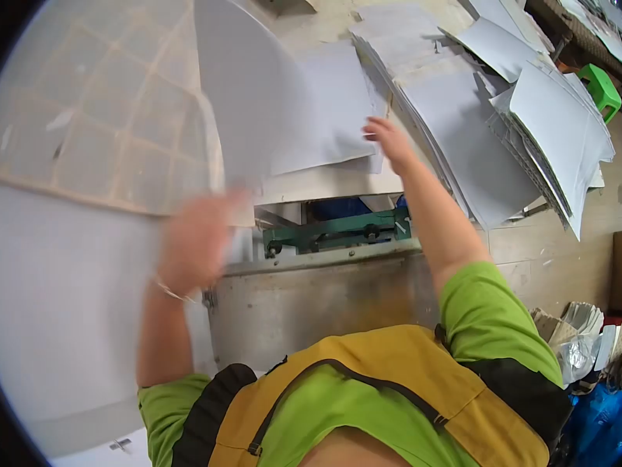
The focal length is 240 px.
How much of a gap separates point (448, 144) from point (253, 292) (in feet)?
1.855

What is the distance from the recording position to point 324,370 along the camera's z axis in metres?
0.260

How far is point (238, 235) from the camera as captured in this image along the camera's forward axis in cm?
81.6

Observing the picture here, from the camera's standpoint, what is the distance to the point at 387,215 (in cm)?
66.5

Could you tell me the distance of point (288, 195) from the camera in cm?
60.3

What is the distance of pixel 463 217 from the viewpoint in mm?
307

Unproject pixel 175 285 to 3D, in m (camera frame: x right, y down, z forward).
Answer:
(-0.152, 0.058, 0.230)

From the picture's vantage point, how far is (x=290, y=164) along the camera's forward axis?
0.598m

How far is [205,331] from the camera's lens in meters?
0.600

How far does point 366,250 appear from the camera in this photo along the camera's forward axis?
0.479 m

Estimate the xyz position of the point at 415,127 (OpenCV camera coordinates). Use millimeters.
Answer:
(255, -264, 513)

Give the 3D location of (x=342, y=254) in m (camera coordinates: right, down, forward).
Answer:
(0.065, 0.043, 0.492)

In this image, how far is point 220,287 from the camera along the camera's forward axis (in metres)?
0.579

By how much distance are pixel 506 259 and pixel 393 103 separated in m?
1.050
